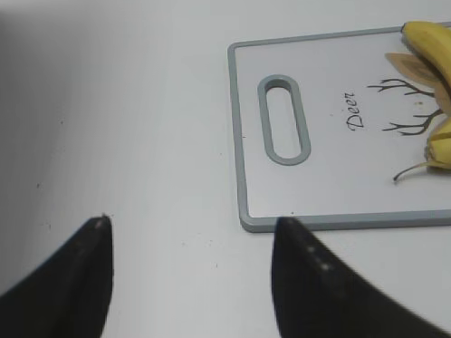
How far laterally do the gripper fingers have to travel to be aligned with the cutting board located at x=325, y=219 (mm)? 109 millimetres to the right, roughly.
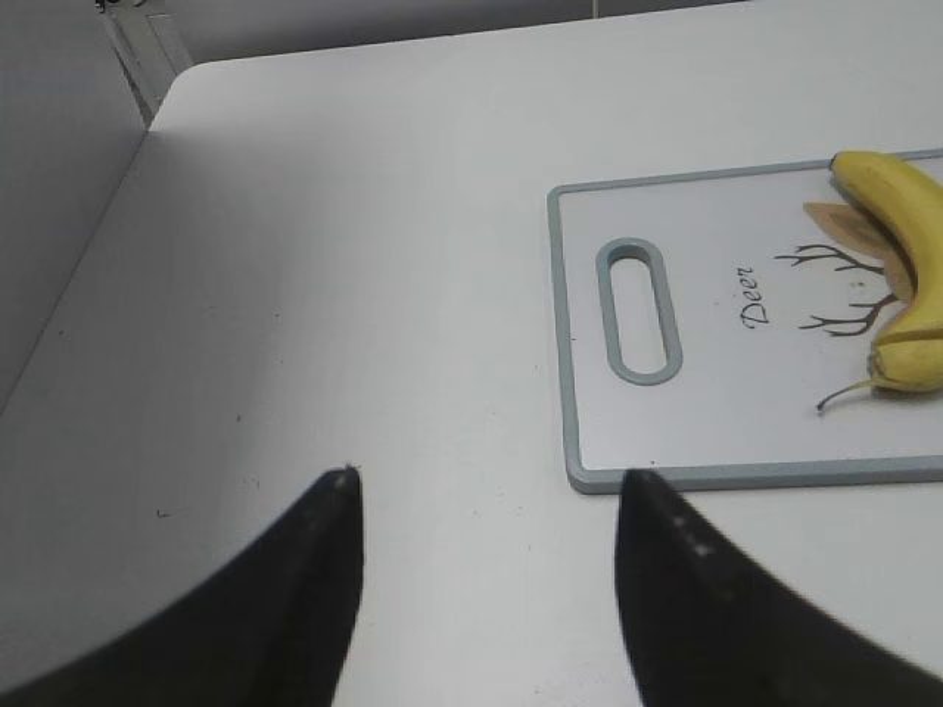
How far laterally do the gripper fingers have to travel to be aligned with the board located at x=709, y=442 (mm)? 113 millimetres to the right, roughly.
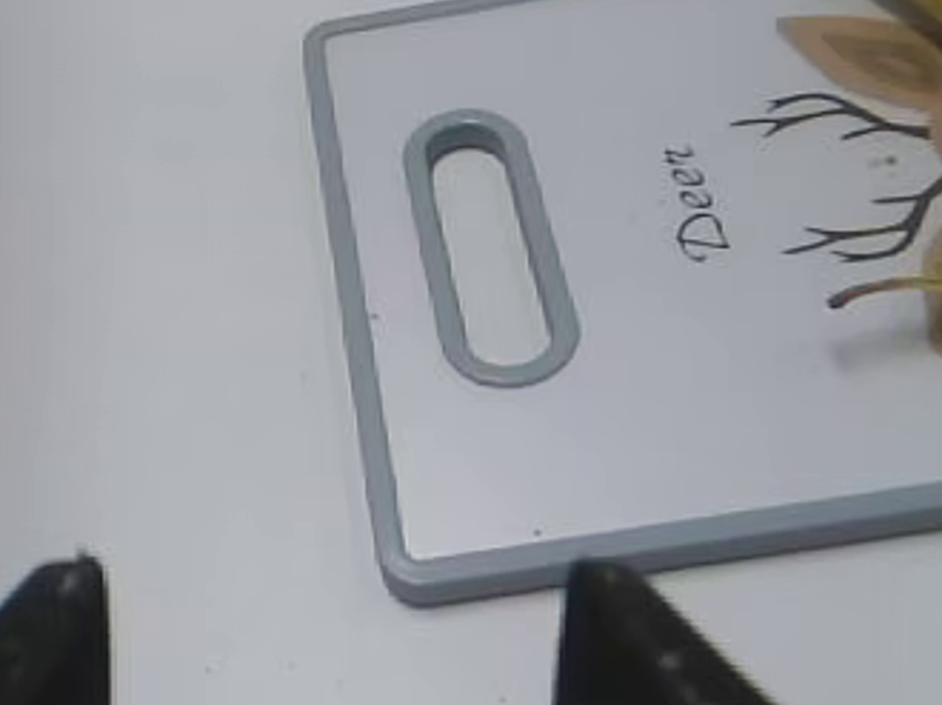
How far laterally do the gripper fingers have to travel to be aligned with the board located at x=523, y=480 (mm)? 56 millimetres to the right, roughly.
